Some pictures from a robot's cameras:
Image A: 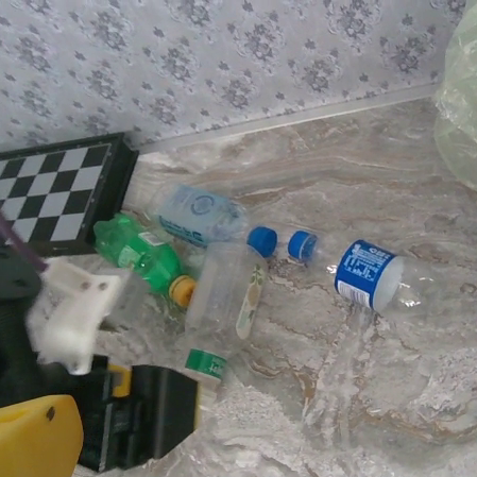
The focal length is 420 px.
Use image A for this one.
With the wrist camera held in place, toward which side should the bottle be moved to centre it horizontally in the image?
left
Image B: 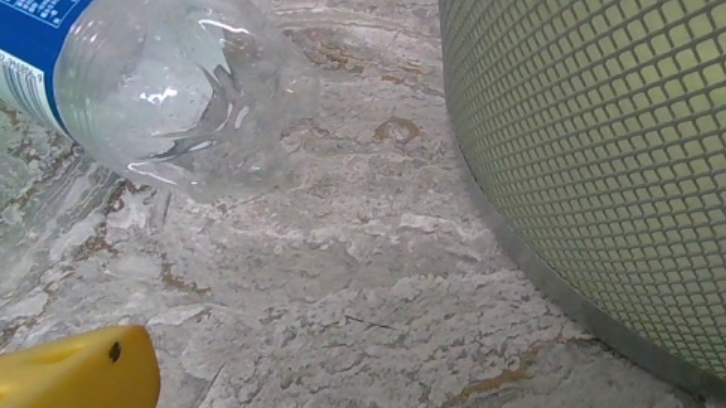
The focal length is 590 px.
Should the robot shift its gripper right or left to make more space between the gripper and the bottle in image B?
right
